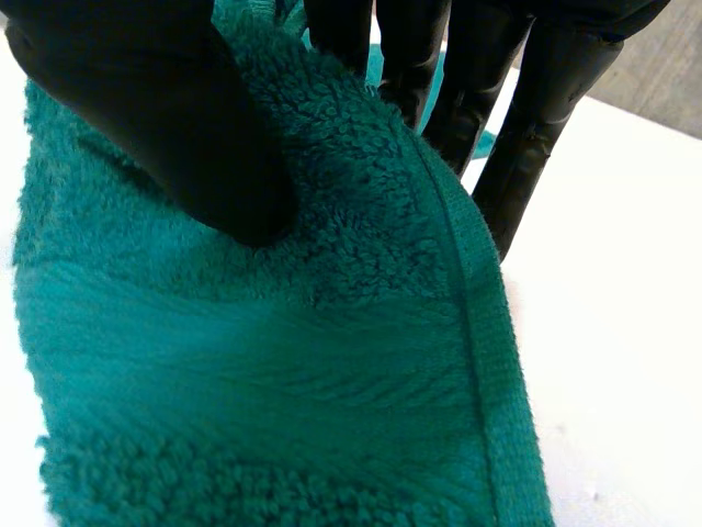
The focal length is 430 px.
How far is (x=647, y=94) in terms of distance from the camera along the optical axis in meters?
0.573

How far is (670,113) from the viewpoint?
22.12 inches

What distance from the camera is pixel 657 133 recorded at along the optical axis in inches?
19.60

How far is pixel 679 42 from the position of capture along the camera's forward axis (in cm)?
53.6

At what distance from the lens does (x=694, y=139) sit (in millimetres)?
533

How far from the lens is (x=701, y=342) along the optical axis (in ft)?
0.604

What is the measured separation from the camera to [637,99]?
58.2cm

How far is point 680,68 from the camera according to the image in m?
0.542
